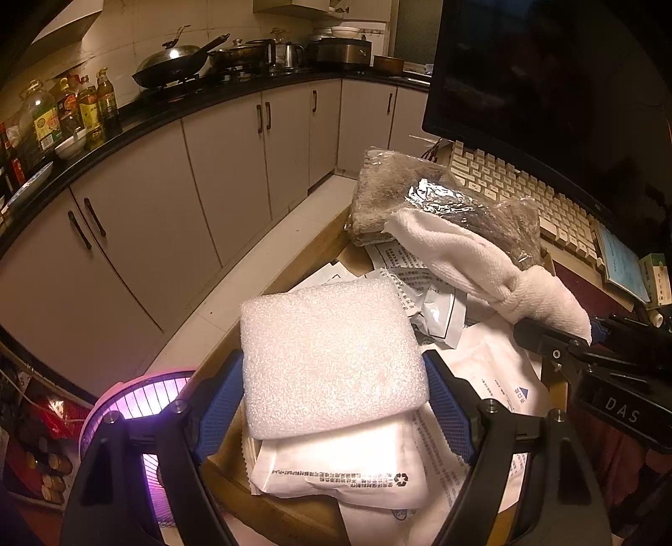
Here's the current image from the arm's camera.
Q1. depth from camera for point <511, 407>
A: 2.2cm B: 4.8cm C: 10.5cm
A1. C

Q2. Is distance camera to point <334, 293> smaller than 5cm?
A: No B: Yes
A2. A

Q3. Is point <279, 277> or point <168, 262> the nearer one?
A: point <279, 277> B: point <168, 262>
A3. A

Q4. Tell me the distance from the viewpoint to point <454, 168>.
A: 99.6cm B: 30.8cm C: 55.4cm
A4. B

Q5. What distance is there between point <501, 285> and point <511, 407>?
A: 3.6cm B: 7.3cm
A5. B

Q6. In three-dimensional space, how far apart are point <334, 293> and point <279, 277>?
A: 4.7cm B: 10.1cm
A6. A

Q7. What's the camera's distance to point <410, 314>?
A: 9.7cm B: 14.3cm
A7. B

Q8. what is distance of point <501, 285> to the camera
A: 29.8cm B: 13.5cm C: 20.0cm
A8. B

